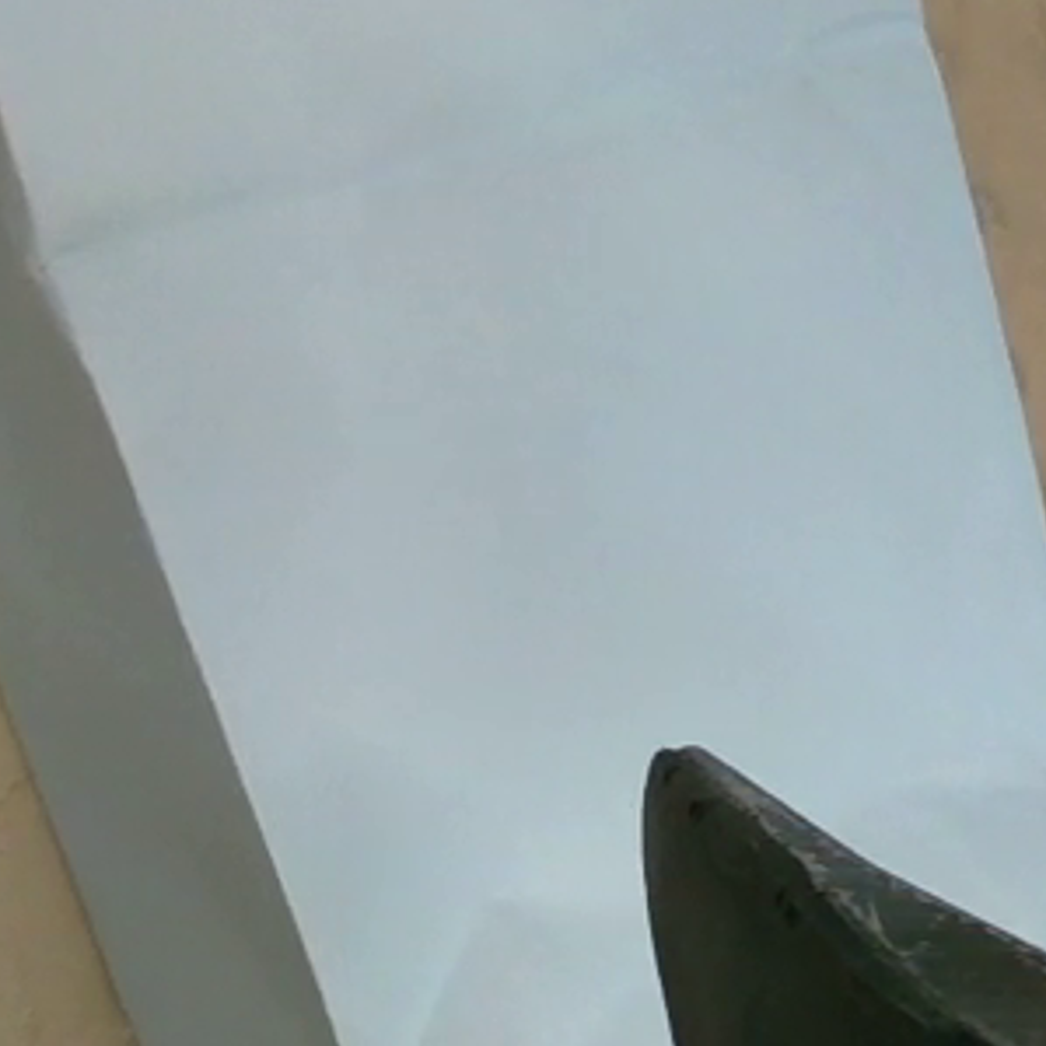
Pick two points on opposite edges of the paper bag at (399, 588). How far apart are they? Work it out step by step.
True size: about 22.4 cm
Opposite edges: (20, 730), (1007, 361)
Size in the image = sqrt((1007 - 20)^2 + (730 - 361)^2) = 1054 px
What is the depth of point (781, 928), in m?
0.103
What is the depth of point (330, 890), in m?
0.236
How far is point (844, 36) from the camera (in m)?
0.305
